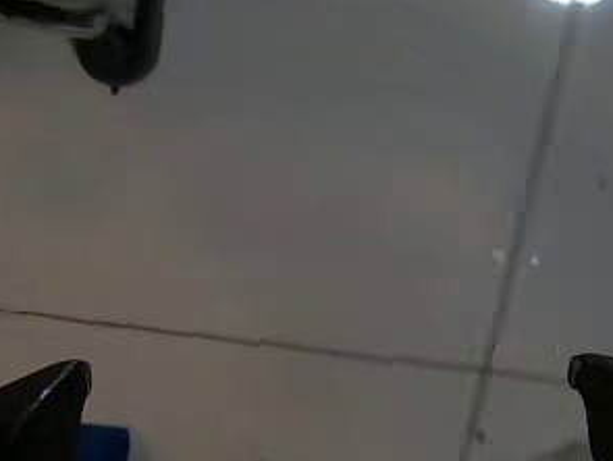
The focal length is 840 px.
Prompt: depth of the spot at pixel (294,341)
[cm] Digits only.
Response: 68.3

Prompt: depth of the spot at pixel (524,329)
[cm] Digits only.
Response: 68.1

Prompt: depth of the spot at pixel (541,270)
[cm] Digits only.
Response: 66.7

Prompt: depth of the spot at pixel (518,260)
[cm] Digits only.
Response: 66.4

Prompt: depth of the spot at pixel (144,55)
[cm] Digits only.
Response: 58.9

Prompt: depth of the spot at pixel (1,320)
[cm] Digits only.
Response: 67.6

